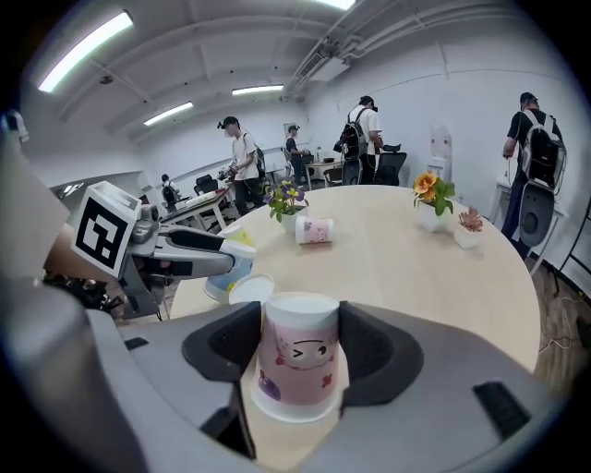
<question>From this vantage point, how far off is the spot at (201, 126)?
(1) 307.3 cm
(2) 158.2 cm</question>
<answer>(1)</answer>
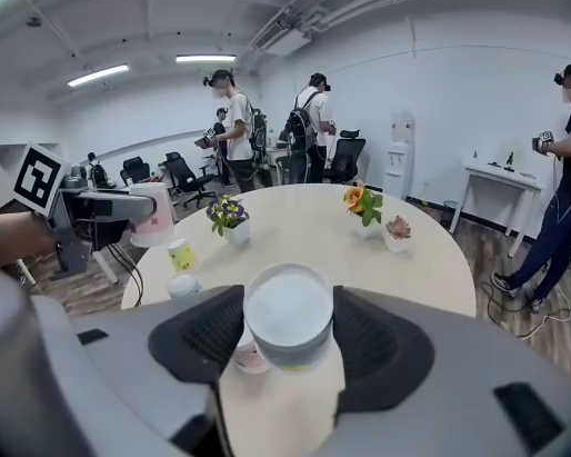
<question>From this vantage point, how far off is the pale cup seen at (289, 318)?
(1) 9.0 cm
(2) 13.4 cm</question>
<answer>(1)</answer>
